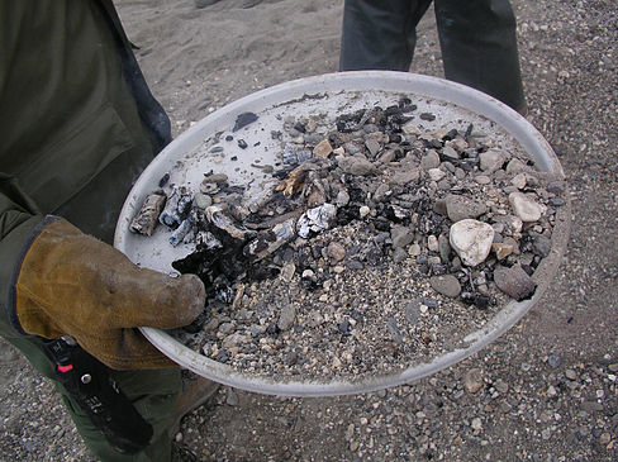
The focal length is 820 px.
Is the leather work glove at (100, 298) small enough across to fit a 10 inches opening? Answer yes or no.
Yes.
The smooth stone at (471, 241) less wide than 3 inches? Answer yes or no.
Yes.
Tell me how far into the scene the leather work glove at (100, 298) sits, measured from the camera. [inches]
~35.5 inches.
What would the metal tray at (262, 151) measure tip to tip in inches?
~24.0 inches.
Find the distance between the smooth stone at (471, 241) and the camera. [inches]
~36.3 inches.
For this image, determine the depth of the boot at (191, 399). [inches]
~54.5 inches.
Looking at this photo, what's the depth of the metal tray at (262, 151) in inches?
~43.9 inches.
